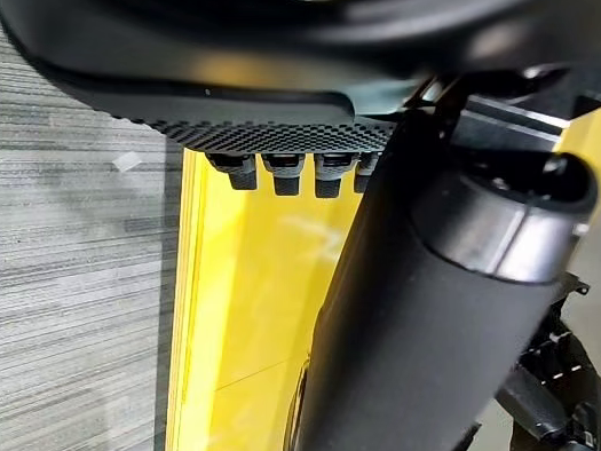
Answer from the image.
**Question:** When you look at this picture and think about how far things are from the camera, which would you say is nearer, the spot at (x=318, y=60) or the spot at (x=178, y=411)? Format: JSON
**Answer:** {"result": "spot at (x=318, y=60)"}

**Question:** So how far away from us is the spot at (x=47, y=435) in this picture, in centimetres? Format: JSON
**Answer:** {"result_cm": 76.1}

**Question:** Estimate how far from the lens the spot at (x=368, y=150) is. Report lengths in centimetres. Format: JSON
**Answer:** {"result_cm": 10.4}

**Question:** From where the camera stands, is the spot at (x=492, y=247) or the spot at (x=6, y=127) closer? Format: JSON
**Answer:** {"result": "spot at (x=492, y=247)"}

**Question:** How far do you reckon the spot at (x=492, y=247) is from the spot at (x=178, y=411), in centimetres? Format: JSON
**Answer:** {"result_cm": 80.9}

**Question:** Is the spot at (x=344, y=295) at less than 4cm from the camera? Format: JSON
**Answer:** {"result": false}

